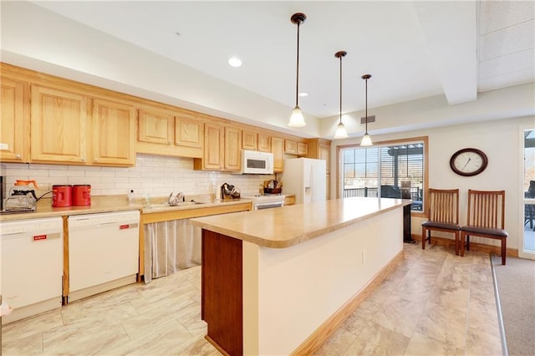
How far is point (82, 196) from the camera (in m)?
2.615
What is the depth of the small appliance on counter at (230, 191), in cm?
420.7
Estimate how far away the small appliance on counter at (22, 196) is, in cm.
223.4
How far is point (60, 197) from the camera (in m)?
2.497
